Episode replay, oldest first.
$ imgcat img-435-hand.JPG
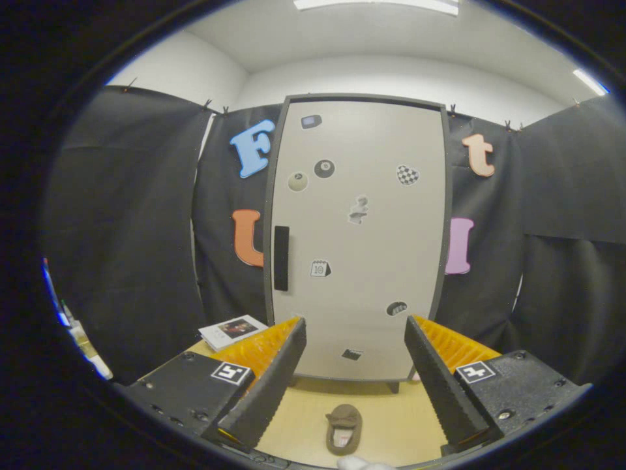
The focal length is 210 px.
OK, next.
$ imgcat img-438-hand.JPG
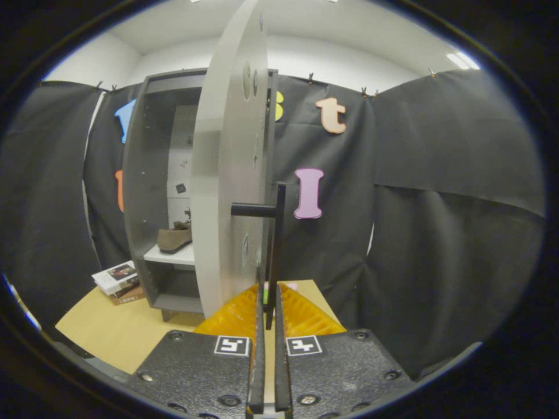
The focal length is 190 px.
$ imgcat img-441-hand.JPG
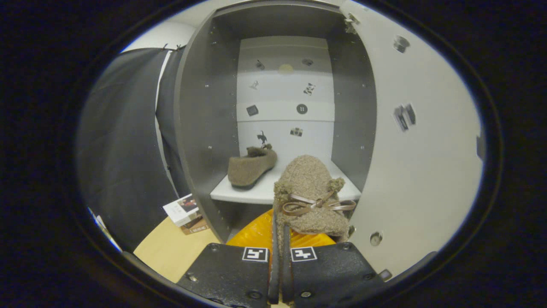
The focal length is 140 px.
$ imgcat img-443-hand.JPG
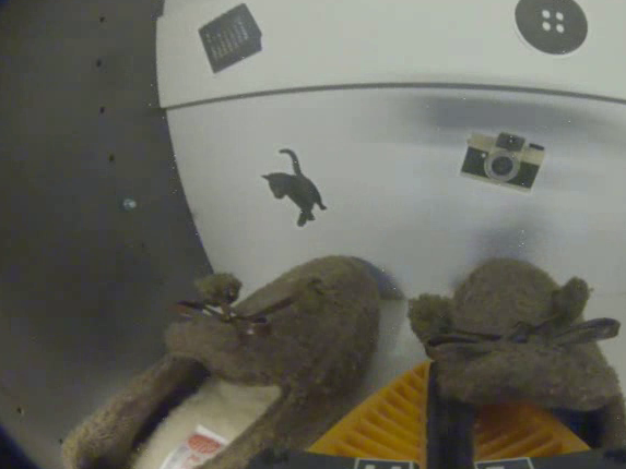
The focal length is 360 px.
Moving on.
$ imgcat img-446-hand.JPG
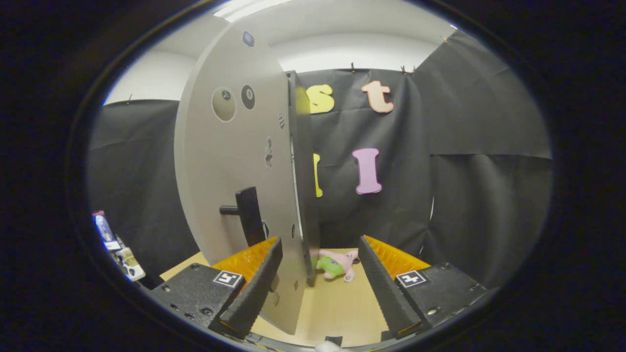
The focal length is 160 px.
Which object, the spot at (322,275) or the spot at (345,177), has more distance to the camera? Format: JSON {"estimate": "spot at (345,177)"}
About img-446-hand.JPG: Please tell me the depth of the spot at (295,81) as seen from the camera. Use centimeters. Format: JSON {"estimate_cm": 44.5}
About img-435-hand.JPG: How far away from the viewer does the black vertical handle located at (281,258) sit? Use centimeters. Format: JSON {"estimate_cm": 43.7}
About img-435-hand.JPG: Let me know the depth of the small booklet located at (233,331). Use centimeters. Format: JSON {"estimate_cm": 78.0}
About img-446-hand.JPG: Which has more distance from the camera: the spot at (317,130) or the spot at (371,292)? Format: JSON {"estimate": "spot at (317,130)"}
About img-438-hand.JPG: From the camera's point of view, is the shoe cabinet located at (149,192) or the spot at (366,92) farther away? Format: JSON {"estimate": "spot at (366,92)"}
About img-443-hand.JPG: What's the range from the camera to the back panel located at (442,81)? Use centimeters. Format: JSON {"estimate_cm": 16.2}
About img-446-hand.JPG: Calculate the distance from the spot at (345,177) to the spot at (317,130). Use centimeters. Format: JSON {"estimate_cm": 39.6}
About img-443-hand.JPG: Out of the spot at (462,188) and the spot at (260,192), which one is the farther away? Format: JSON {"estimate": "spot at (260,192)"}
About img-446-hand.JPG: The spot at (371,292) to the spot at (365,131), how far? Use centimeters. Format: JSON {"estimate_cm": 102.0}
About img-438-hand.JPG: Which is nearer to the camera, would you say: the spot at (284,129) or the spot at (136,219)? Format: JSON {"estimate": "spot at (136,219)"}
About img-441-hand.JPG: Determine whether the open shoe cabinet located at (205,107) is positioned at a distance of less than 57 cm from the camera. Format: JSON {"estimate": true}
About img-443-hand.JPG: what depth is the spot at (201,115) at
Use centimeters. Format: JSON {"estimate_cm": 21.7}
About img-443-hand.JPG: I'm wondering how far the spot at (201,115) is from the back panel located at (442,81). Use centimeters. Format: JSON {"estimate_cm": 15.0}
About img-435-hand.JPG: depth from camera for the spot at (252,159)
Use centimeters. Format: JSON {"estimate_cm": 113.3}
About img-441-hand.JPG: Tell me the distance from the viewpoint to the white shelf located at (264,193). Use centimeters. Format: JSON {"estimate_cm": 30.7}
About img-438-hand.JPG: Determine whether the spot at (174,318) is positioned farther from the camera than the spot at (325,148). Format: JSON {"estimate": false}
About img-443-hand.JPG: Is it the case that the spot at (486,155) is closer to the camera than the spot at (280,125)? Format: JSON {"estimate": true}
